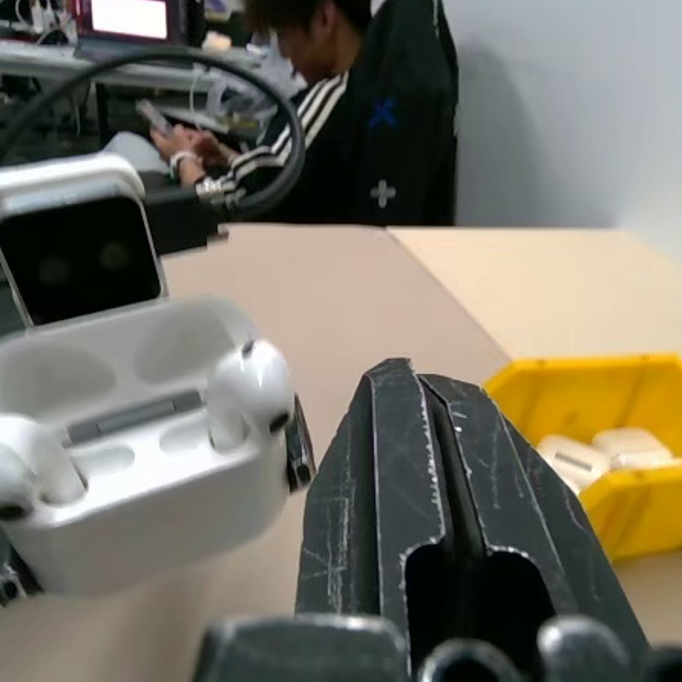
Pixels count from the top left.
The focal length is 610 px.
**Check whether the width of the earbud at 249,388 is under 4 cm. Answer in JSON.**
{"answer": true}

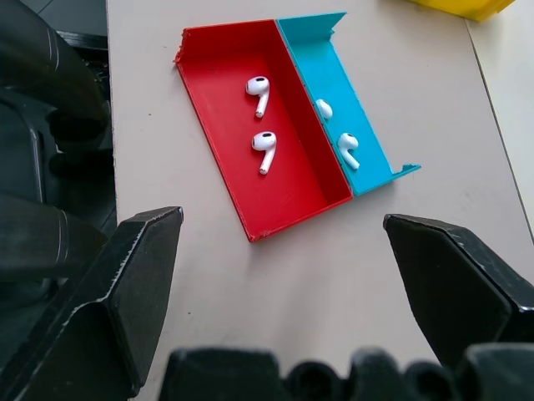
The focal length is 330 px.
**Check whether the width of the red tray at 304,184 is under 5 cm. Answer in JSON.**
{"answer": false}

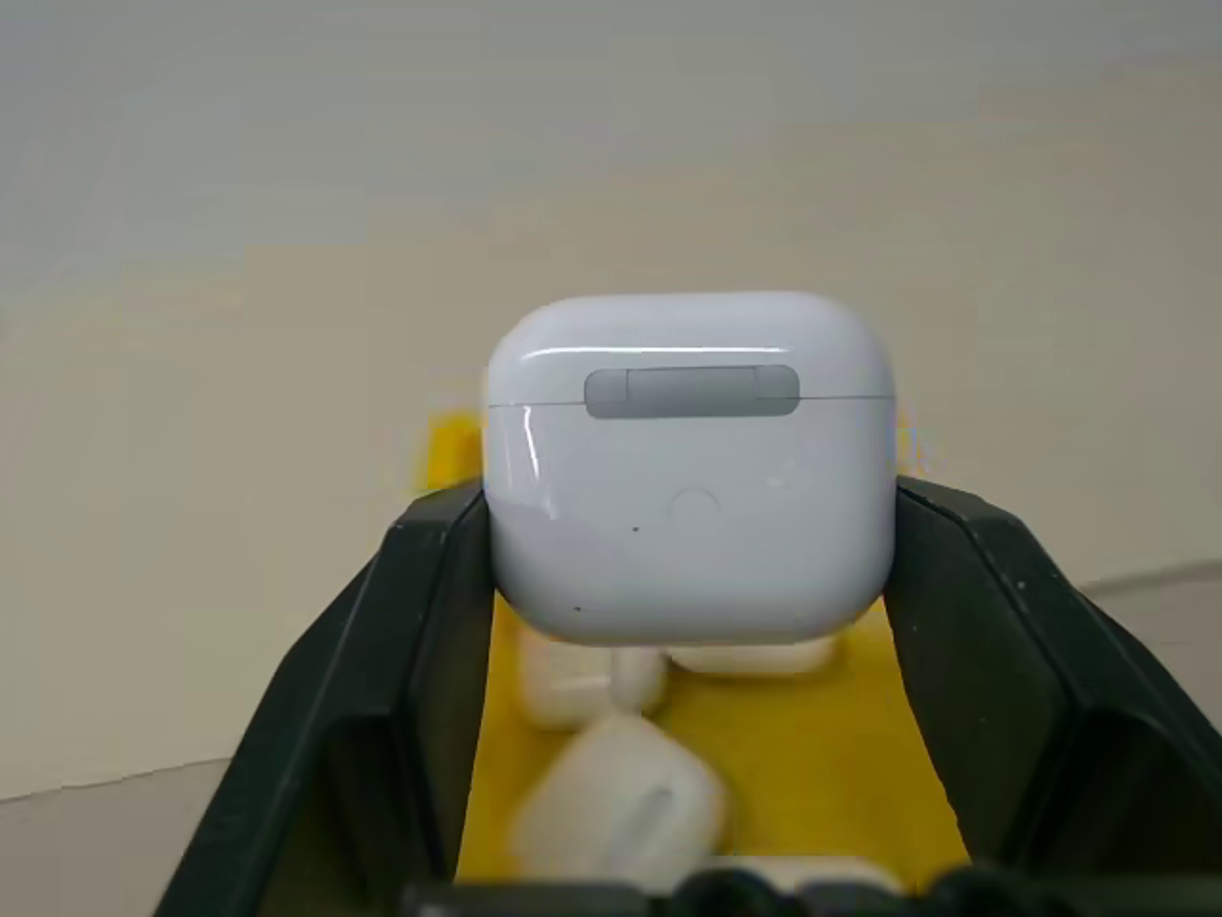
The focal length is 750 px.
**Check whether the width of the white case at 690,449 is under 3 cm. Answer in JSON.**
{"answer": false}

